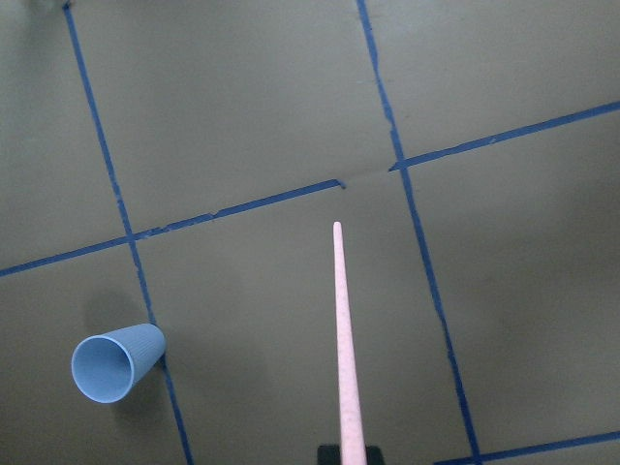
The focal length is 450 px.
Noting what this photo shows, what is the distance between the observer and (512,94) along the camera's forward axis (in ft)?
1.812

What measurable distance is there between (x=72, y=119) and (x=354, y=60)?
409 mm

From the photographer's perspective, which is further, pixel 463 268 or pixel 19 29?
pixel 19 29

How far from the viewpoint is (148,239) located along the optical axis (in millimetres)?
638

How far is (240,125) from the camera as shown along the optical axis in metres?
0.607

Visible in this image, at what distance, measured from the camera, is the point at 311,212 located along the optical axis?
59.9 centimetres

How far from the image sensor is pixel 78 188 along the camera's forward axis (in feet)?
2.130

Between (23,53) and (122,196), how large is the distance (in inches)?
10.13

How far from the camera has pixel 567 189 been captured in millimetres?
550

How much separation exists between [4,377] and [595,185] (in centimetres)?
87.8

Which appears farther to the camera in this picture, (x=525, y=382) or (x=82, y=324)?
(x=82, y=324)

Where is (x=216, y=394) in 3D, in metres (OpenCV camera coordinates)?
(-0.134, 0.232, 0.635)

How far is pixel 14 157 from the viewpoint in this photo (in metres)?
0.662

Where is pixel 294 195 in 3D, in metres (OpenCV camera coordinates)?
(-0.022, -0.048, 0.602)

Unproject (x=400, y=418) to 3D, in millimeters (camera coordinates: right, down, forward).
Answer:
(119, 251, 597)

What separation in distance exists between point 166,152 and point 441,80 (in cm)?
38.0

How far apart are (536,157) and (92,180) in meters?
0.600

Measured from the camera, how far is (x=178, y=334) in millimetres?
639

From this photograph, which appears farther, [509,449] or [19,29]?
[19,29]

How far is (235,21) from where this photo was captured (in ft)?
1.968

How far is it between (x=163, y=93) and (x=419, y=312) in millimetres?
458
